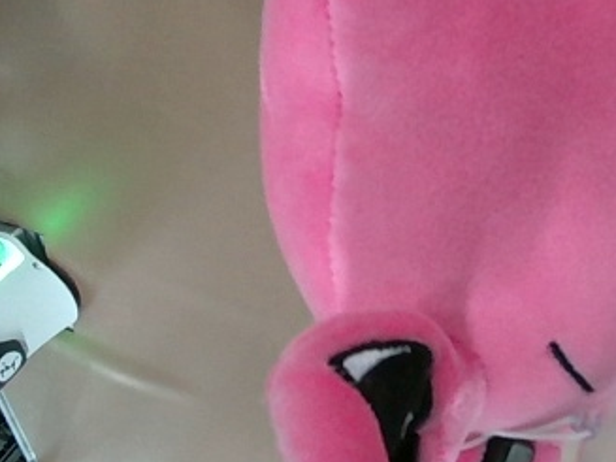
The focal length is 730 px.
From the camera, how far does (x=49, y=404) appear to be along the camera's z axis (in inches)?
50.20

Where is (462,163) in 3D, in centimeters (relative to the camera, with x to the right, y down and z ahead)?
(3.2, -1.4, 14.6)

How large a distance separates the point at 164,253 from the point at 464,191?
27.62 inches

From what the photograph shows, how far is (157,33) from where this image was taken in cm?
61.0

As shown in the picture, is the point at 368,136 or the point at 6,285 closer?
the point at 368,136

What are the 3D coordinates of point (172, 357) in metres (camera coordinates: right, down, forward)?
(-0.172, 0.164, 0.979)

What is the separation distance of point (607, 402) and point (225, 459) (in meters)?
1.031

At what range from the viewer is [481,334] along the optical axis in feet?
0.489

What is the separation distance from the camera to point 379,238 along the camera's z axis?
0.485ft

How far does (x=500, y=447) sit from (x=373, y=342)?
0.214ft

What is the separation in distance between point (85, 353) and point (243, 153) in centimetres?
54.9

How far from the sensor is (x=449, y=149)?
5.76 inches

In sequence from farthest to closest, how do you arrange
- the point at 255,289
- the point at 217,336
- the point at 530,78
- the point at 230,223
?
the point at 217,336
the point at 255,289
the point at 230,223
the point at 530,78

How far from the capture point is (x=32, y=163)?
2.676 feet

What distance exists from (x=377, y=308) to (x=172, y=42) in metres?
0.506

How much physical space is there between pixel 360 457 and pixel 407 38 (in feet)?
0.268

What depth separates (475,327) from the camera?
148mm

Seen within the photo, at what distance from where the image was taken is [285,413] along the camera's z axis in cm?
12.6

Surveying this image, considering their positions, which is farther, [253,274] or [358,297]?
[253,274]

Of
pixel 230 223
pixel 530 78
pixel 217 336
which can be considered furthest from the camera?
pixel 217 336

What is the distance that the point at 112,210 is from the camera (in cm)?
80.9

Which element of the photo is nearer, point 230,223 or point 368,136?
point 368,136

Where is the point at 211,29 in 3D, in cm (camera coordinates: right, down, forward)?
(-7.3, -15.6, 58.1)
